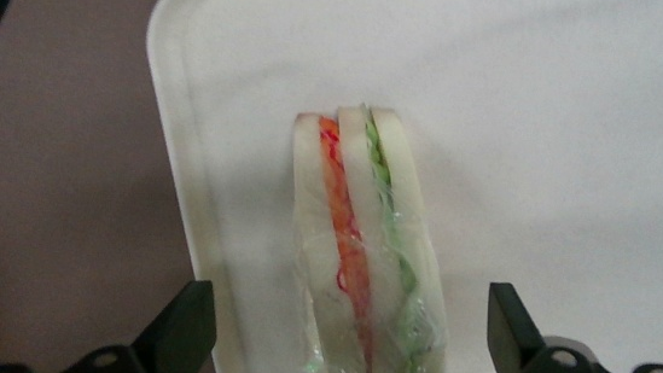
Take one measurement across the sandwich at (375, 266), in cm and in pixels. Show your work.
Actual size ~ 5.0 cm
Opposite edges: (301, 274), (435, 261)
Apparent size = sqrt((435 - 301)**2 + (274 - 261)**2) = 135 px
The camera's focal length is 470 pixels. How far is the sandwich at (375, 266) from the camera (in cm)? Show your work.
Distance = focal length * actual size / apparent size = 470 * 5.0 / 135 = 17.4 cm
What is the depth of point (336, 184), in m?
0.188
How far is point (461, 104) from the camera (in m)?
0.216
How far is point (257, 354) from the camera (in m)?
0.233
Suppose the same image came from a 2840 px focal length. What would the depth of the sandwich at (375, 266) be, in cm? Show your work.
Distance = focal length * actual size / apparent size = 2840 * 5.0 / 135 = 105.2 cm
